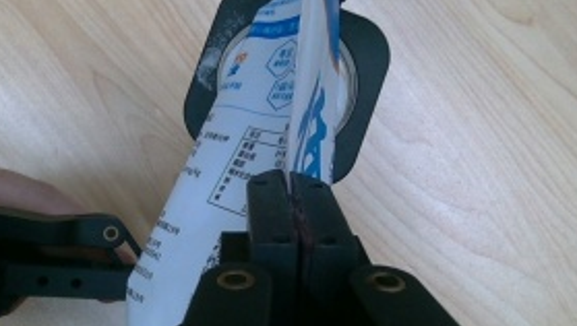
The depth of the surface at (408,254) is 272 mm.
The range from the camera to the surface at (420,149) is 276 mm.
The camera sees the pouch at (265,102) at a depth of 137 mm.
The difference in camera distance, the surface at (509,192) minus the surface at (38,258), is 147 mm.
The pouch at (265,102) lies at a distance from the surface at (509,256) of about 214 mm.
